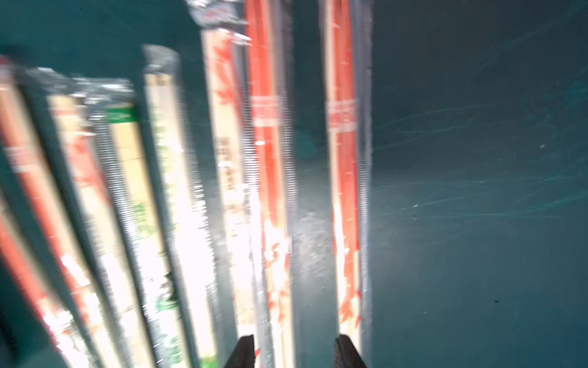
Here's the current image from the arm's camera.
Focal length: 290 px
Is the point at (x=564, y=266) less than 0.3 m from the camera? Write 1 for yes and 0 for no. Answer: 1
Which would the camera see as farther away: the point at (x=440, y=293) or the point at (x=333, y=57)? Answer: the point at (x=440, y=293)
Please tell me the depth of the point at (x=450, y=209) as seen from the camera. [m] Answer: about 0.132 m
